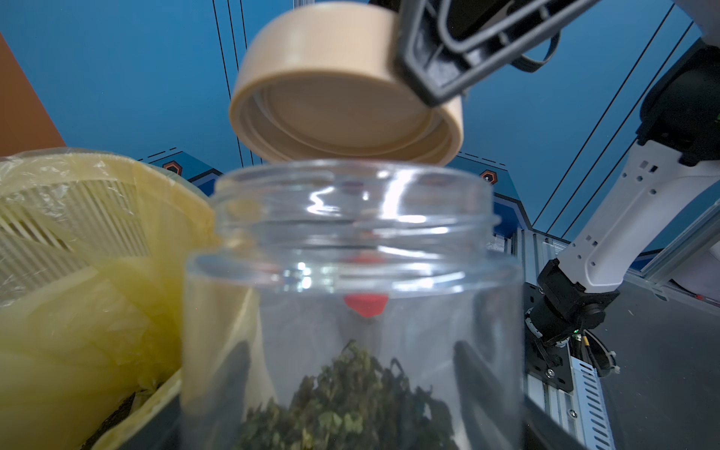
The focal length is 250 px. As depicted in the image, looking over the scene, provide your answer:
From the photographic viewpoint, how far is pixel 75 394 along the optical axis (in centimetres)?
25.3

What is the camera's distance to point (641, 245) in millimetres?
298

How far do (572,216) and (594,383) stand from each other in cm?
36.9

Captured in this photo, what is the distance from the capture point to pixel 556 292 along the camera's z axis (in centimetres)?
38.5

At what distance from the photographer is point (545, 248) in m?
0.644

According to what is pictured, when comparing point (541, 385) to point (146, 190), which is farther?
point (541, 385)

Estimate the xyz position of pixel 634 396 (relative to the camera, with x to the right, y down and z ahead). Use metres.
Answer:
(0.443, 0.259, 0.395)

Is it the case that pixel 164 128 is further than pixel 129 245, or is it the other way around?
pixel 164 128

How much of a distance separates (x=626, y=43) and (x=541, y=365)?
0.556 metres

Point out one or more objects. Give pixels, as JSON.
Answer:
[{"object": "beige lid", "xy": [342, 97]}, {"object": "open clear jar", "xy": [350, 233]}]

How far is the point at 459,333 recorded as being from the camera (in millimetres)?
50

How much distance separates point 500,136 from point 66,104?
0.833m

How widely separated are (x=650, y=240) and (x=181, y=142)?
2.576ft

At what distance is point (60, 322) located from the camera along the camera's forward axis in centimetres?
22.6

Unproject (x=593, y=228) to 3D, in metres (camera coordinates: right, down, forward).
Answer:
(0.315, 0.010, 0.327)

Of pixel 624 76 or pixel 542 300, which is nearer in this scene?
pixel 542 300

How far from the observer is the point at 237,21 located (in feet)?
1.853

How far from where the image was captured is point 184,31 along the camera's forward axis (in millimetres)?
483
